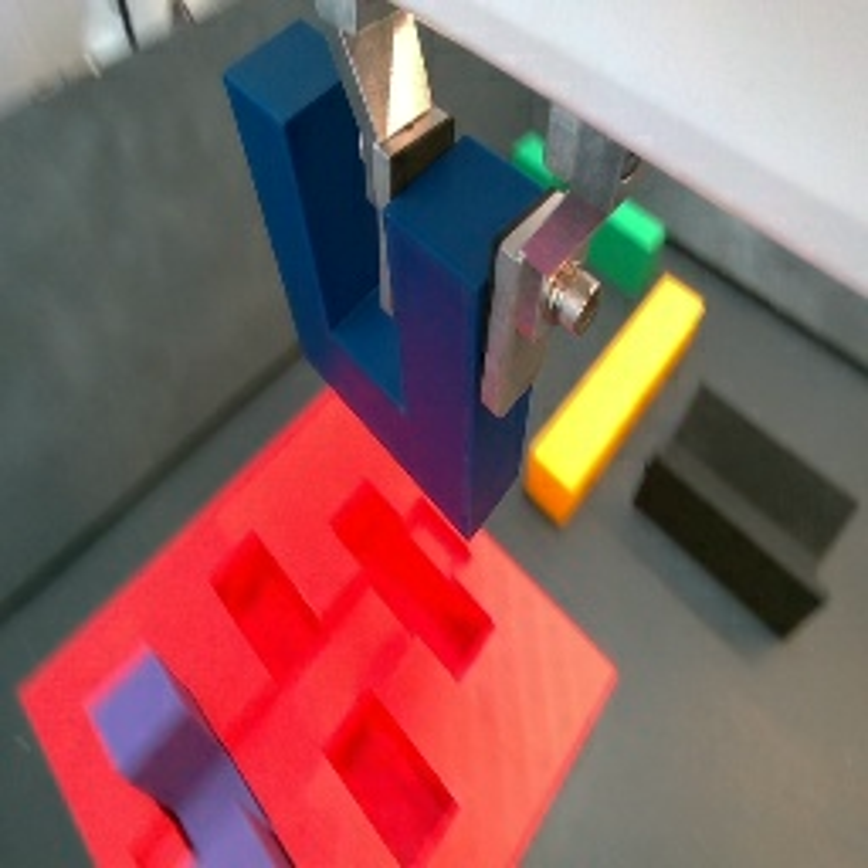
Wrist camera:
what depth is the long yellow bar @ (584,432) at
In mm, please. Approximately 386 mm.
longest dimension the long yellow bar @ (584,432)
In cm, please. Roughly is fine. 20 cm or so.
